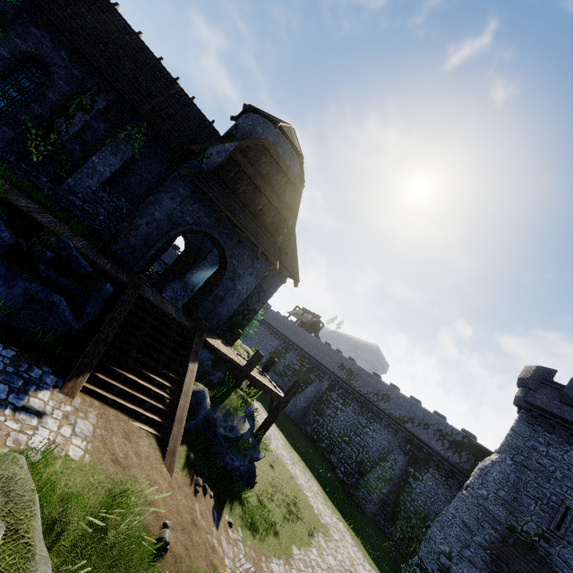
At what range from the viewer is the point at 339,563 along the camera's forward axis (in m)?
13.2

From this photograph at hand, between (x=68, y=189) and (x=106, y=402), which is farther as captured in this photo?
(x=68, y=189)

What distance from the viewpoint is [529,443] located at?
19.1m

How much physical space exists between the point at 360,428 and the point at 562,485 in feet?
53.3

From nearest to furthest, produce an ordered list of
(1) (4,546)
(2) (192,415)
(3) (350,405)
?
(1) (4,546) → (2) (192,415) → (3) (350,405)

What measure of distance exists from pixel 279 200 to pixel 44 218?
31.9ft

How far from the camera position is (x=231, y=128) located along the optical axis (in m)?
18.3

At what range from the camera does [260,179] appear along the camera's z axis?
1423cm

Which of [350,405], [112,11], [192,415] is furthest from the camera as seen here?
[350,405]

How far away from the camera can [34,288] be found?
23.3ft

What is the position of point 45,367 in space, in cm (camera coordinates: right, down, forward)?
(-566, 190, 671)

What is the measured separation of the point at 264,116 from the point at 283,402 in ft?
54.3

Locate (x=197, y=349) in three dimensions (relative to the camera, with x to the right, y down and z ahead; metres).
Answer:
(-3.37, 2.39, 10.83)

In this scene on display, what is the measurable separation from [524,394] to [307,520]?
1747cm

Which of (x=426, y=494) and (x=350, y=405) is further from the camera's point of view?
(x=350, y=405)

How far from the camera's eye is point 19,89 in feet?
39.8

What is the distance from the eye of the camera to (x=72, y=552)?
4371 millimetres

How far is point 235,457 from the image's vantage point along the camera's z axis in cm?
1098

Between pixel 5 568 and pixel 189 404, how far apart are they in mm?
6543

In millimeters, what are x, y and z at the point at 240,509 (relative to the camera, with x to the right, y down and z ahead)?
(-1769, 8570, 10992)

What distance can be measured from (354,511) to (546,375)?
56.5 feet

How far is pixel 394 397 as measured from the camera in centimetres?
2969

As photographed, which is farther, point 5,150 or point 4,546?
point 5,150
